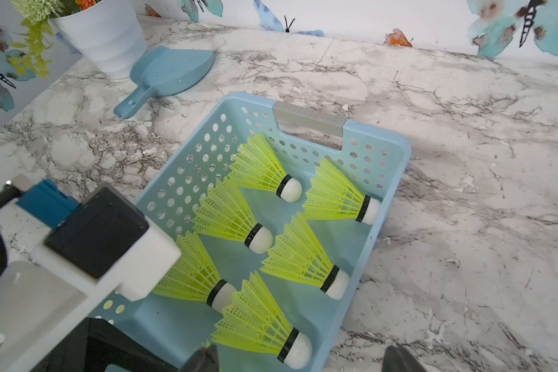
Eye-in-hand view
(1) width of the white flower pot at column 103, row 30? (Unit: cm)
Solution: 10.6
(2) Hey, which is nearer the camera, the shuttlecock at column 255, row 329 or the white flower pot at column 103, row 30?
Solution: shuttlecock
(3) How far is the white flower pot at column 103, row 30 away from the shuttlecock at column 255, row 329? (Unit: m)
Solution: 0.498
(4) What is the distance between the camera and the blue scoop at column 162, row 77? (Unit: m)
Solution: 0.502
